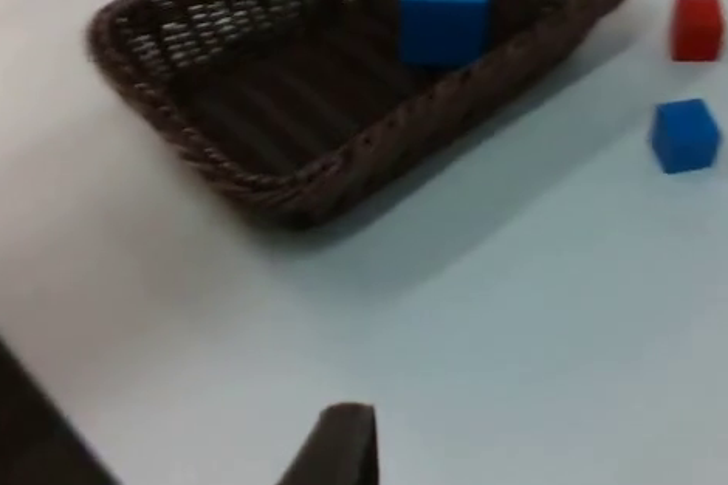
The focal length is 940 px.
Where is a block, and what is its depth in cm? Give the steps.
Position in the image: (700, 22)
Endpoints: (671, 28), (725, 28)
Size in the image = 725 − 671 = 54 px
Physical size ≈ 3.2 cm
Distance from the camera = focal length × physical size ÷ size in the image = 940 × 3.2 ÷ 54 = 55.7 cm
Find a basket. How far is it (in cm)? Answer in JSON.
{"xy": [253, 53], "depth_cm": 59.5}
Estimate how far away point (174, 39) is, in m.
0.56
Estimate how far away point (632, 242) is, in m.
0.50
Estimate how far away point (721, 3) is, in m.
0.64
